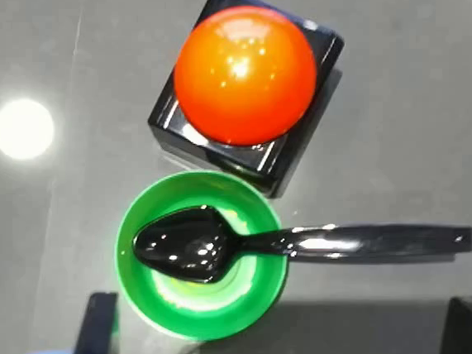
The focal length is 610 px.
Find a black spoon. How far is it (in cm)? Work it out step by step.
Pixel: (369, 241)
Edge pixels: (132, 240), (432, 262)
Size in pixels = sqrt((432 - 132)^2 + (262 - 240)^2) = 301 px
Actual size: about 22.5 cm
Distance from the camera = focal length * actual size / size in pixels = 610 * 22.5 / 301 = 45.6 cm
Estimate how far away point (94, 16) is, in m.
0.49
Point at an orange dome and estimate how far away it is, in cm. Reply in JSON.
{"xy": [245, 77], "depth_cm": 36.1}
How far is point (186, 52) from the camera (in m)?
0.38
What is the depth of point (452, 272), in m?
0.45
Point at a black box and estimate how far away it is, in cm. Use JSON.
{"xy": [254, 159], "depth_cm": 40.3}
